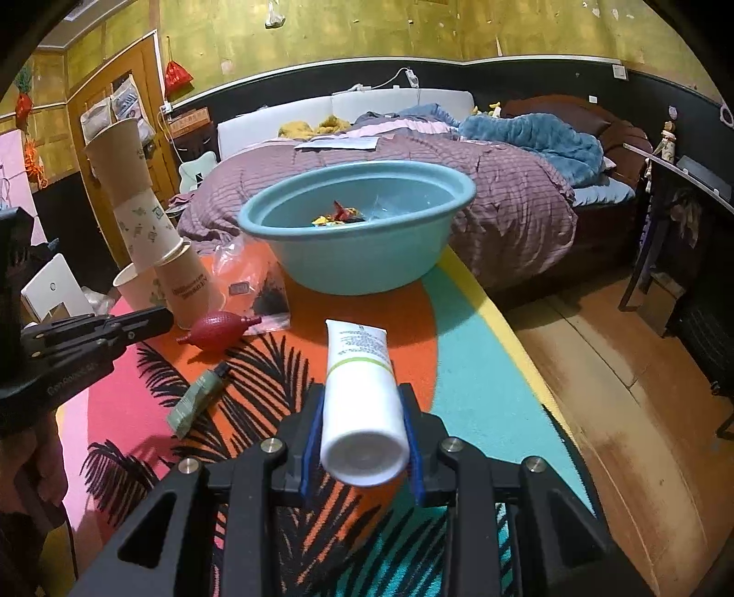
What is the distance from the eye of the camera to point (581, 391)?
0.672m

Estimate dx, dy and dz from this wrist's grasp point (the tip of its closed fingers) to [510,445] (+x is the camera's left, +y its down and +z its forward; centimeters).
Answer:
(-9.9, 4.8, 2.8)

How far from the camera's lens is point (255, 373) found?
231mm

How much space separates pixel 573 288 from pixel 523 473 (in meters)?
1.336

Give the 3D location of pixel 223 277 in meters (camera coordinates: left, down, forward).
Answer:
(0.149, -0.044, 0.276)

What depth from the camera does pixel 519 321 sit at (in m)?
0.929

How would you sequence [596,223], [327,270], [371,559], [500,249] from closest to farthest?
1. [371,559]
2. [327,270]
3. [500,249]
4. [596,223]

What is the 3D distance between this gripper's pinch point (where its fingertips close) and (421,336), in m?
0.125

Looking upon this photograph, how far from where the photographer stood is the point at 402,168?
1.222 feet

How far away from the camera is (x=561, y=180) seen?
702 mm

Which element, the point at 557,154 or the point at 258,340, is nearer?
the point at 258,340

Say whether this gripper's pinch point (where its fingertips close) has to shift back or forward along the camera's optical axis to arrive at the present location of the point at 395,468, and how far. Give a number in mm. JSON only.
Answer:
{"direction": "back", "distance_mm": 43}

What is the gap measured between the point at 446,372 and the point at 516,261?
0.698 m

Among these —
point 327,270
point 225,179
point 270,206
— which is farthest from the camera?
point 225,179

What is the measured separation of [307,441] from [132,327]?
0.492ft

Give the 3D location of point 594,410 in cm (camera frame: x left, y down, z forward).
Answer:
(-71.1, 27.9, 61.2)

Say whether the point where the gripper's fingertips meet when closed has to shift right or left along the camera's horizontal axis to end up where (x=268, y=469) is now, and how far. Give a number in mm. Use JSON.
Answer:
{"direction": "left", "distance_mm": 28}

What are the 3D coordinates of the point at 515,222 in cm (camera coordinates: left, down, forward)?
(-43.4, -27.3, 67.9)

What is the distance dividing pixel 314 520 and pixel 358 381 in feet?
0.356

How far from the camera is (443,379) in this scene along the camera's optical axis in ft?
0.677

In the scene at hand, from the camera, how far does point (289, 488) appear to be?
0.066m

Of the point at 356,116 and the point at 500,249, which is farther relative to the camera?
the point at 356,116

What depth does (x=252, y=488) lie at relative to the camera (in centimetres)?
6.0

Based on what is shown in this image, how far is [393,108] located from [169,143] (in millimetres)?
1830

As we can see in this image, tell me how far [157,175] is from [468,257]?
2430 mm

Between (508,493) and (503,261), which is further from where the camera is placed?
(503,261)

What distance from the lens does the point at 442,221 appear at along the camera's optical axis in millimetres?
239
